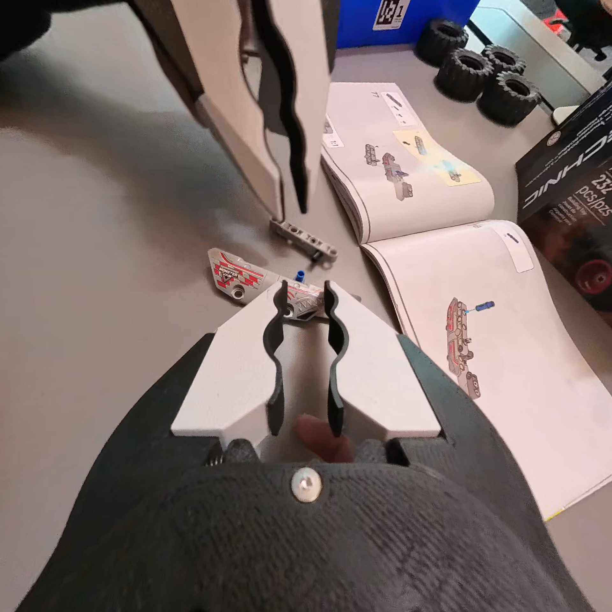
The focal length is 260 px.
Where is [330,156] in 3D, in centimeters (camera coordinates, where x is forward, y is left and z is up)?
(22.0, -2.1, 12.8)

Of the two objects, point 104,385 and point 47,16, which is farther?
point 47,16

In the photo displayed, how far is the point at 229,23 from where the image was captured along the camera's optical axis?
101 mm

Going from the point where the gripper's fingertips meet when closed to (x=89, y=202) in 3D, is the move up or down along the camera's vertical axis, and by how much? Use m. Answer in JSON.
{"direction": "up", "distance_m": 0.056}

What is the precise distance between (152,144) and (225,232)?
0.331ft

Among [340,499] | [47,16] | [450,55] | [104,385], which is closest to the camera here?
[340,499]

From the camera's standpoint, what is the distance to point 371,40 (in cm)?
30.6

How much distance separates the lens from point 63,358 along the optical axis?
137mm

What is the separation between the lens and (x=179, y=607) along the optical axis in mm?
37

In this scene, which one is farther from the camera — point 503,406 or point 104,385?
point 503,406

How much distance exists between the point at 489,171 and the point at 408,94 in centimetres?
12.6

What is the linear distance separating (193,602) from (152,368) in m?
0.126

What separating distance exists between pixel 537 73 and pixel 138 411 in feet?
1.897

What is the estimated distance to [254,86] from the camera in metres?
0.252

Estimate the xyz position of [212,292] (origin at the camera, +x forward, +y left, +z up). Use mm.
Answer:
(164, 60, 8)

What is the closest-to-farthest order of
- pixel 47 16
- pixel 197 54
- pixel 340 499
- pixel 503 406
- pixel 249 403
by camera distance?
pixel 340 499 < pixel 249 403 < pixel 197 54 < pixel 503 406 < pixel 47 16

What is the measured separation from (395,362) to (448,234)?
0.162 meters

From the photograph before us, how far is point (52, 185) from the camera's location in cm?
17.5

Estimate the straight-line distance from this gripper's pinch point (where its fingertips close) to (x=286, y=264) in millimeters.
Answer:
35

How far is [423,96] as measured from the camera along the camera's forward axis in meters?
0.289

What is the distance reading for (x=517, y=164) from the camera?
0.263m

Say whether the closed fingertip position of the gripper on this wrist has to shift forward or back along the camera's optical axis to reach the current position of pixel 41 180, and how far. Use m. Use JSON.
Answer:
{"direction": "forward", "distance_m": 0.023}

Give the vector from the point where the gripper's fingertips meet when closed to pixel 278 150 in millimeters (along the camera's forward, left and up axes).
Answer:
(69, 24, 119)

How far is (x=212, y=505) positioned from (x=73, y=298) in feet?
0.531

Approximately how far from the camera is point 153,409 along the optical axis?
67 millimetres

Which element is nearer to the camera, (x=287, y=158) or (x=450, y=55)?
(x=287, y=158)

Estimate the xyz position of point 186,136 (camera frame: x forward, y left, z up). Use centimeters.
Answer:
(21.2, 9.8, 14.0)
